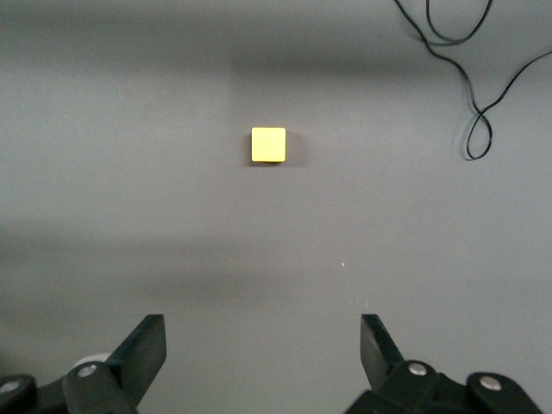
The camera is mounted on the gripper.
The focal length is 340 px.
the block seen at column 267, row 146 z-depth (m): 0.505
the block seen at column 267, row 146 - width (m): 0.052
